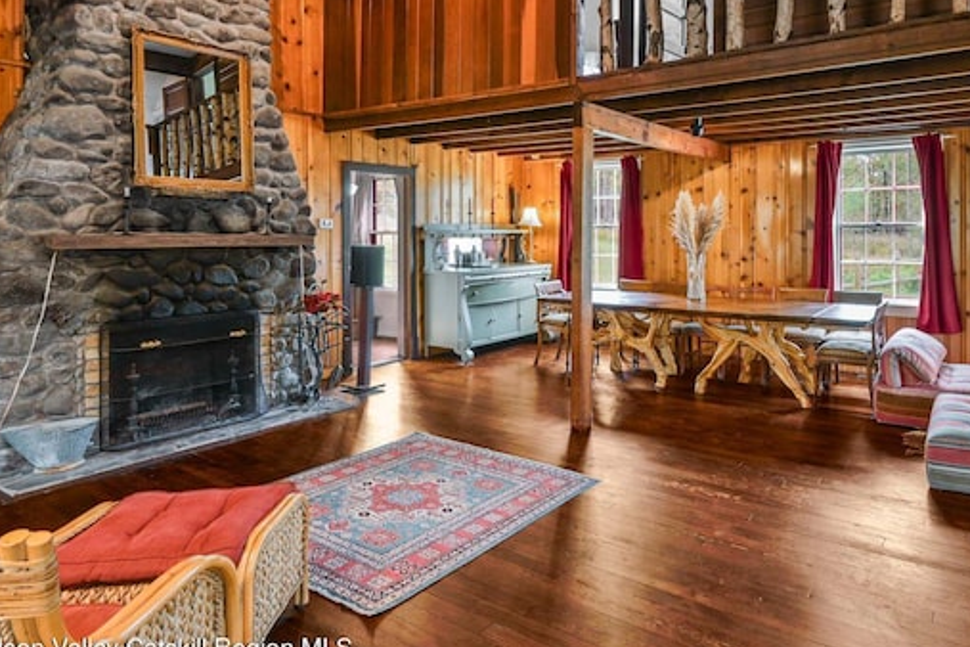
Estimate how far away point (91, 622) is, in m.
1.62
